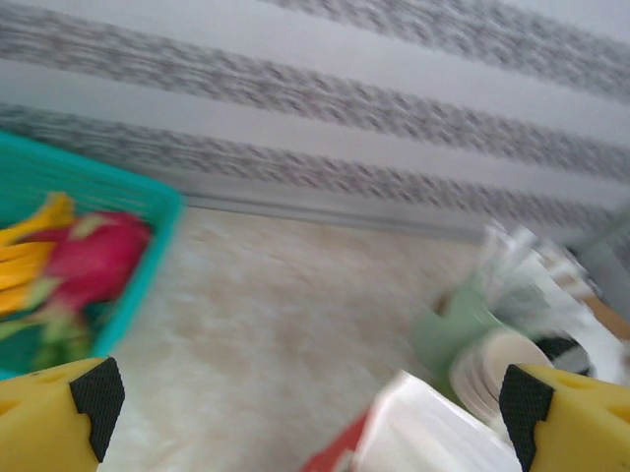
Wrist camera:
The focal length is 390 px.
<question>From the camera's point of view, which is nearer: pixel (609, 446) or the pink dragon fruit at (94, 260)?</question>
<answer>Pixel (609, 446) is nearer the lens.</answer>
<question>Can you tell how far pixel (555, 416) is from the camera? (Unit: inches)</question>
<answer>That's 3.0 in.</answer>
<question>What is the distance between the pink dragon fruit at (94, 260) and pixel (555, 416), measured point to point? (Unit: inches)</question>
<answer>Roughly 17.1 in in a straight line.</answer>
